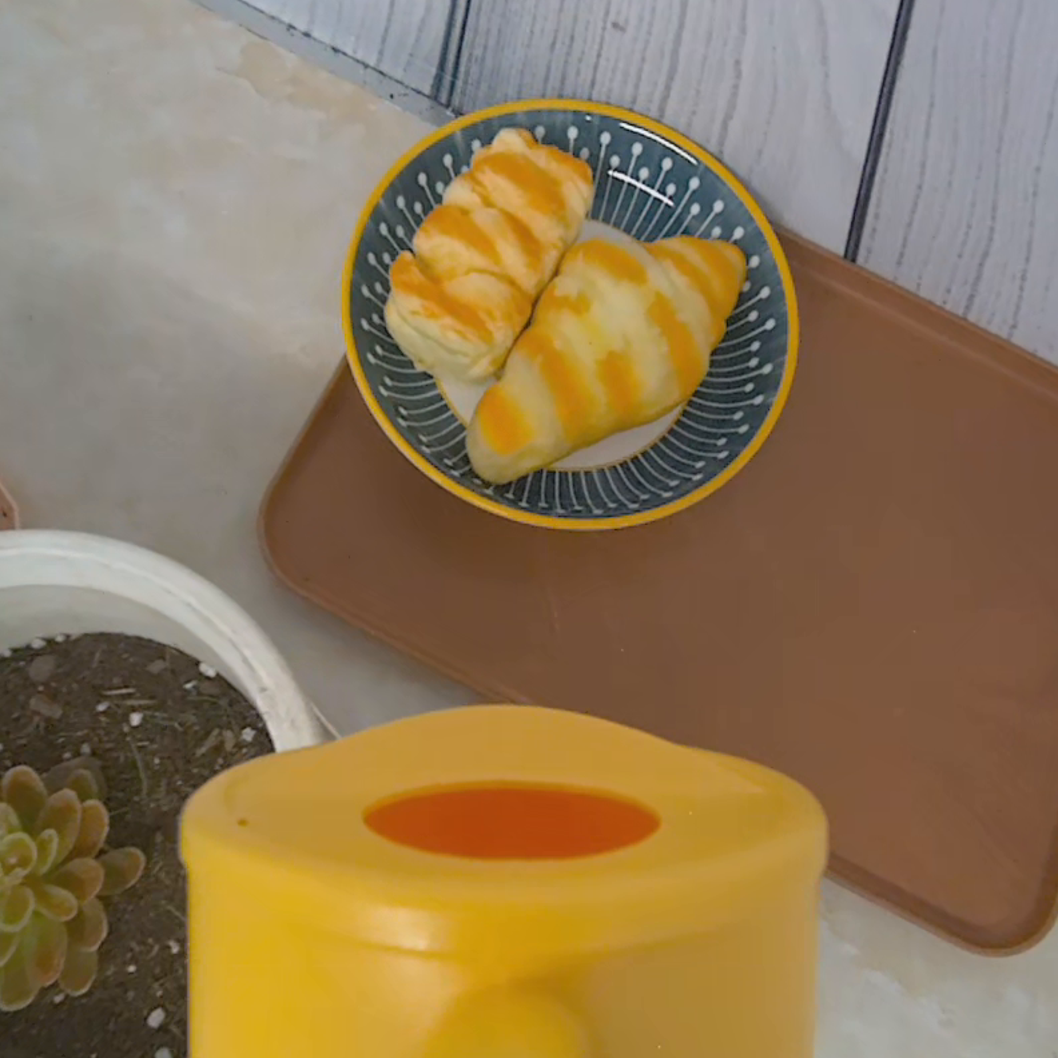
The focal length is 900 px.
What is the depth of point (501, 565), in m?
0.421
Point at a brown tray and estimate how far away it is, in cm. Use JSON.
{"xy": [868, 621], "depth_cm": 42.8}
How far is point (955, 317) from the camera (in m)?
0.456
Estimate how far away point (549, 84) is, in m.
0.468
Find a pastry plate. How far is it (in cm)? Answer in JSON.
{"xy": [647, 472], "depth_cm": 41.1}
